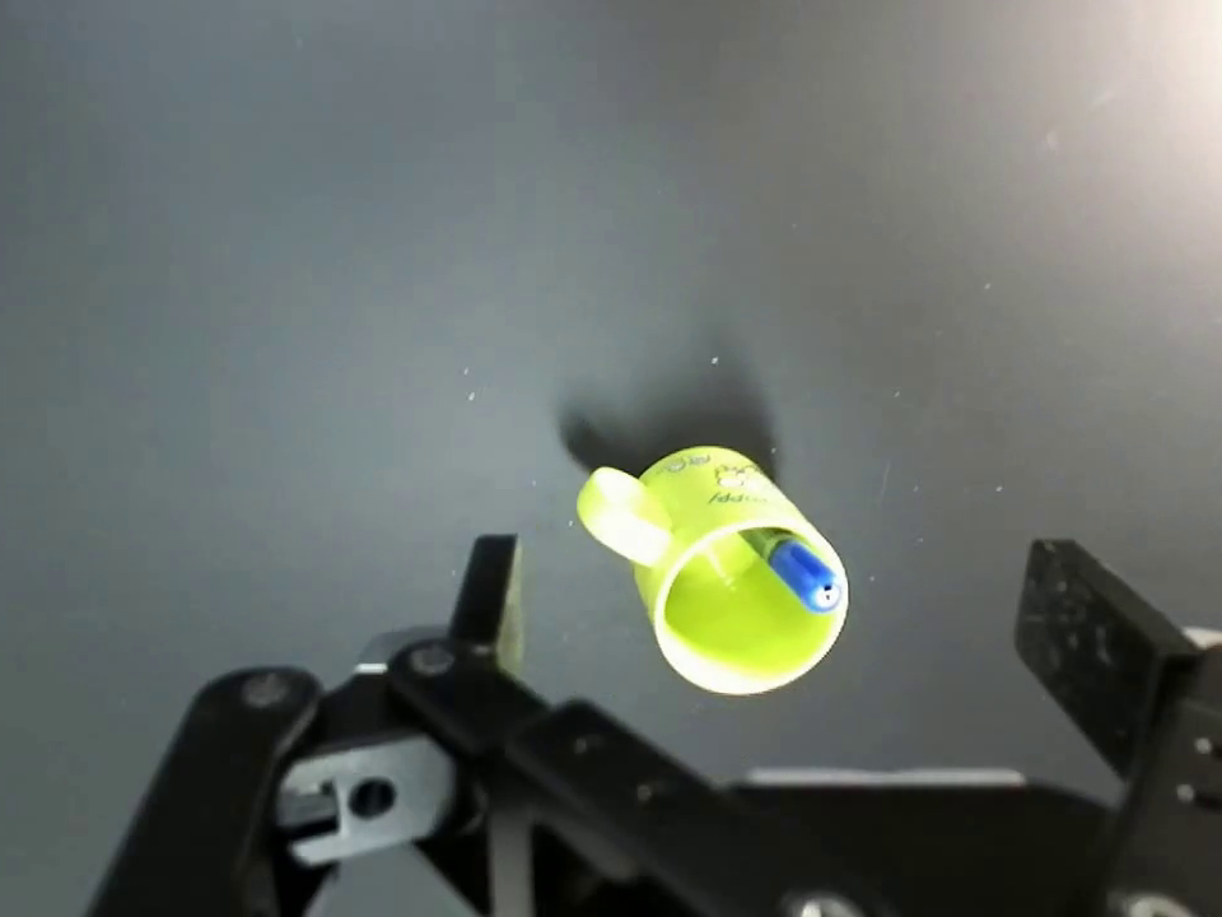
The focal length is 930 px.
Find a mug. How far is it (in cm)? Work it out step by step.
Pixel: (741, 634)
Edge pixels: (661, 460), (795, 678)
Span in the image = √((795 − 661)² + (678 − 460)²) = 256 px
True span ≈ 12.1 cm
Distance from the camera = focal length × true span / span in the image = 930 × 12.1 / 256 = 44.0 cm
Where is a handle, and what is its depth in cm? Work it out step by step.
Pixel: (623, 511)
Edge pixels: (584, 484), (667, 547)
Span in the image = √((667 − 584)² + (547 − 484)²) = 104 px
True span ≈ 4.7 cm
Distance from the camera = focal length × true span / span in the image = 930 × 4.7 / 104 = 42.0 cm
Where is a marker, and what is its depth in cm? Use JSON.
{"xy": [797, 564], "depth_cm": 37.2}
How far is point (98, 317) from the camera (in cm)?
40.7
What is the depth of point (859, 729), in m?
0.562
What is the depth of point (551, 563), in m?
0.488
